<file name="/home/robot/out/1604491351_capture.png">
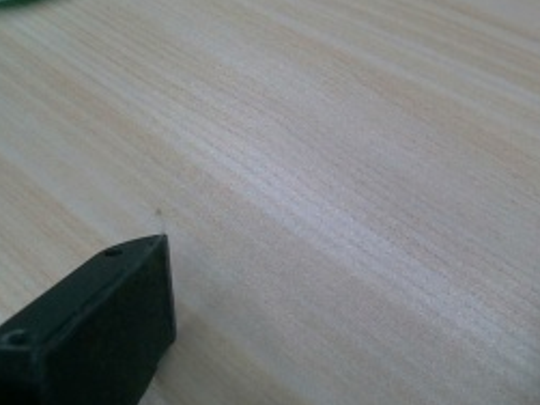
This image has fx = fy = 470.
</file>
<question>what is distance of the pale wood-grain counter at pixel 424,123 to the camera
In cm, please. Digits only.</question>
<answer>12.1</answer>
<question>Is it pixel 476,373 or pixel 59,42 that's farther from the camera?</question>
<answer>pixel 59,42</answer>
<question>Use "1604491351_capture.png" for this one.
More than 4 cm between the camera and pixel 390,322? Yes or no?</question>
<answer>Yes</answer>
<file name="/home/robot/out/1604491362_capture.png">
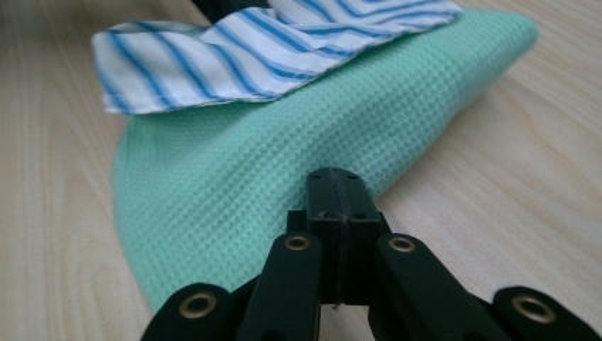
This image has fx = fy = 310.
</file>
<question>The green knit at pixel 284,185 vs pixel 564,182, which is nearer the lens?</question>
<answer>green knit at pixel 284,185</answer>
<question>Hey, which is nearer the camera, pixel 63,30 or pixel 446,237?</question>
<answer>pixel 446,237</answer>
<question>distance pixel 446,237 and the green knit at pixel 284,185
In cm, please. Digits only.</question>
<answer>6.6</answer>
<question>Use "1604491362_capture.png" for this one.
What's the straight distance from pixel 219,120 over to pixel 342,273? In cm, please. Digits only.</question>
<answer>6.3</answer>
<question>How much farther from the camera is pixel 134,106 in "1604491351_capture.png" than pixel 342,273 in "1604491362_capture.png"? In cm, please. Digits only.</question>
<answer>6.3</answer>
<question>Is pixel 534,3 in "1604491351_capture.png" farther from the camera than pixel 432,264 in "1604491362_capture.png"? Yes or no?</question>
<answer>Yes</answer>
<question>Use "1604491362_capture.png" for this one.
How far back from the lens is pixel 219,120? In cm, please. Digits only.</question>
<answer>10.3</answer>
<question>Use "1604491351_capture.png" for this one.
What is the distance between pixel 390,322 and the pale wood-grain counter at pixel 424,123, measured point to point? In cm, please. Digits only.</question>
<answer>5.5</answer>
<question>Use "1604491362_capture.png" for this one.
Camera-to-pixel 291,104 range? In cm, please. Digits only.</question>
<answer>9.2</answer>
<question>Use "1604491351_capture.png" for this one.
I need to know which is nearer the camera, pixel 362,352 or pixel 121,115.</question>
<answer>pixel 362,352</answer>
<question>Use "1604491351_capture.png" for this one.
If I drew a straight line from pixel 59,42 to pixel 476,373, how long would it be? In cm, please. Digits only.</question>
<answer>14.8</answer>
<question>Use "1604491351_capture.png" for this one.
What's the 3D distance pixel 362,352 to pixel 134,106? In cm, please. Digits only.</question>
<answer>9.0</answer>
